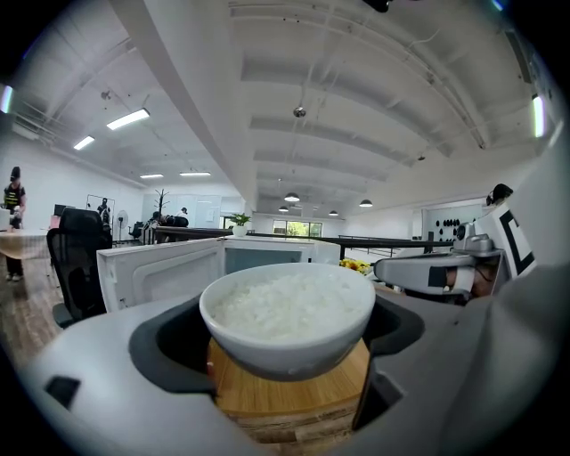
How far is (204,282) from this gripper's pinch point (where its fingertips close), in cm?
32.9

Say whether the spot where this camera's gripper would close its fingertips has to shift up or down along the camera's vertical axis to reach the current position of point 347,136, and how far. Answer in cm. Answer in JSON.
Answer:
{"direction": "up", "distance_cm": 249.0}

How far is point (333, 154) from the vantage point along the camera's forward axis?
12.327ft

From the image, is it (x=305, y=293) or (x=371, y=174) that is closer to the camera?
(x=305, y=293)

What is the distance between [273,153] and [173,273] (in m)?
4.554

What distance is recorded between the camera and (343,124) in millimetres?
2554

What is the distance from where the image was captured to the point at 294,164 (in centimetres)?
427.9

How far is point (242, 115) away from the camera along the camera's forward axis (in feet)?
7.246

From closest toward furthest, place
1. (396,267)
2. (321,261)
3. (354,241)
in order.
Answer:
(396,267) → (321,261) → (354,241)

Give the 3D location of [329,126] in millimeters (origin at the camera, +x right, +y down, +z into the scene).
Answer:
(1058, -2472, 2683)

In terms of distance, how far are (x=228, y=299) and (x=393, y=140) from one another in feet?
15.181

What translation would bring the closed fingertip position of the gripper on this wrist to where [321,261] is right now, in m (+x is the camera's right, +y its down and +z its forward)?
(0.121, 0.064, 0.355)

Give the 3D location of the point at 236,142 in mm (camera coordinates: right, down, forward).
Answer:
(-975, -1697, 2304)

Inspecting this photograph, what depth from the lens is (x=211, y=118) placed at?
121.5 centimetres

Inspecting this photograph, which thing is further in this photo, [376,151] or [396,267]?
[376,151]

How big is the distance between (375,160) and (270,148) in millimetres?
3448

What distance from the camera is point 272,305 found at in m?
0.086

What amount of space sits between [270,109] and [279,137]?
912 millimetres

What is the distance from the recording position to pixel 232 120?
71.30 inches

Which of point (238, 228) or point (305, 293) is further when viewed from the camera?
point (238, 228)

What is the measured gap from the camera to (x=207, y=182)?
4395 mm

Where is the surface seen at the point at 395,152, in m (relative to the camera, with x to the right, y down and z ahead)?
(3.407, -2.359, 3.144)

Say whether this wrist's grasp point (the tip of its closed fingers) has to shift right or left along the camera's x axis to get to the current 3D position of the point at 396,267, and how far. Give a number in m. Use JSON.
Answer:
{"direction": "right", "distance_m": 0.109}

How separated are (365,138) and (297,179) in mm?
2833

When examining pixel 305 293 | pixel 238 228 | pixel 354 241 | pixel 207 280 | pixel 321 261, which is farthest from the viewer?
pixel 354 241

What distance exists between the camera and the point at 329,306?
0.256ft

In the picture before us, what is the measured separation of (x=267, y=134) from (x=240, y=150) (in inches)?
39.30
